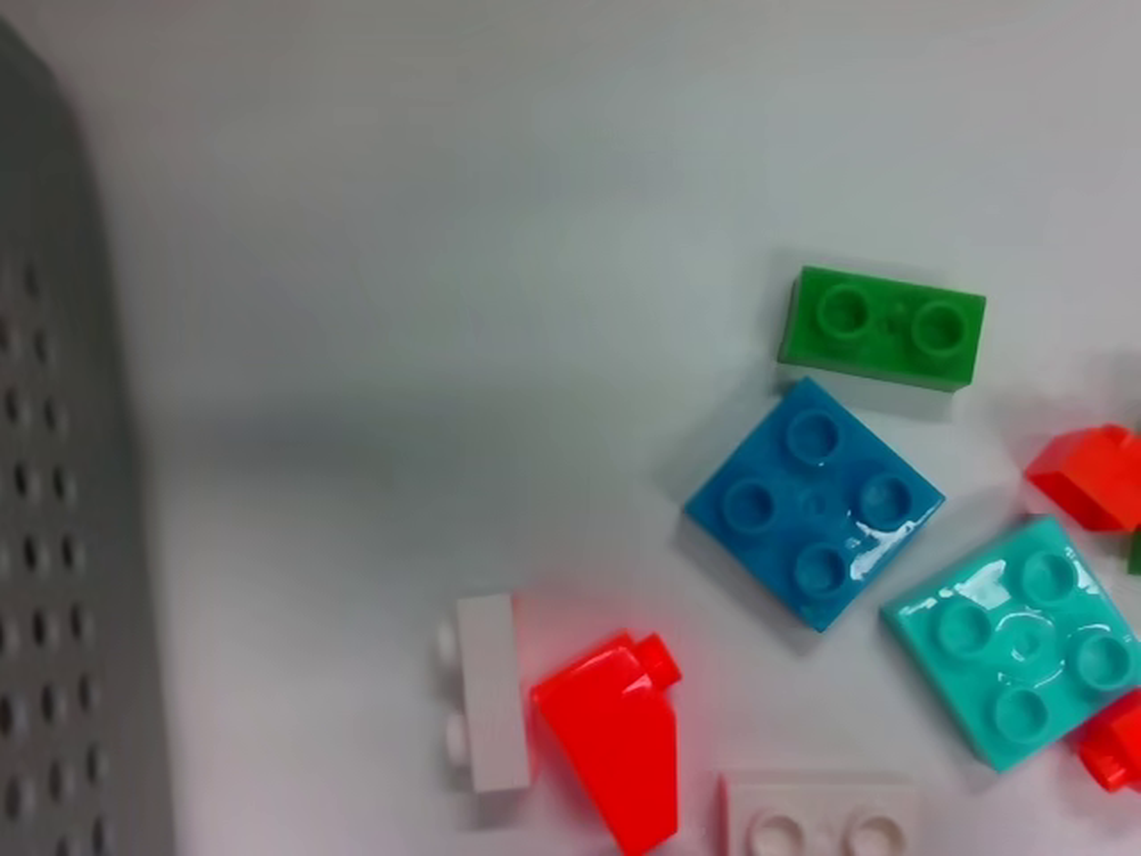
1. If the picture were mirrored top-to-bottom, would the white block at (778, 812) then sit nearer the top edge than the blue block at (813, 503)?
yes
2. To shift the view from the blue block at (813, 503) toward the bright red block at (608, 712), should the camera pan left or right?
left
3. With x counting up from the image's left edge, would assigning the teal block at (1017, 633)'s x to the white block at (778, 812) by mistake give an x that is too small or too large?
too large
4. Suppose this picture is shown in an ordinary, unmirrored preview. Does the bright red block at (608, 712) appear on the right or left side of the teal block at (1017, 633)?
left
